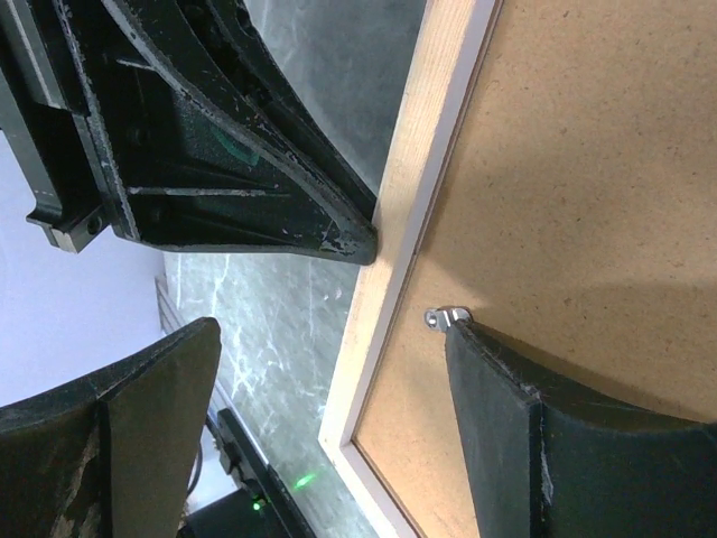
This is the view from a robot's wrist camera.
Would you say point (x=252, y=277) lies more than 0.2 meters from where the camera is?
Yes.
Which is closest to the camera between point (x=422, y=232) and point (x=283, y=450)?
point (x=422, y=232)
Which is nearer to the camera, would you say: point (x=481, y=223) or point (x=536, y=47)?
point (x=536, y=47)
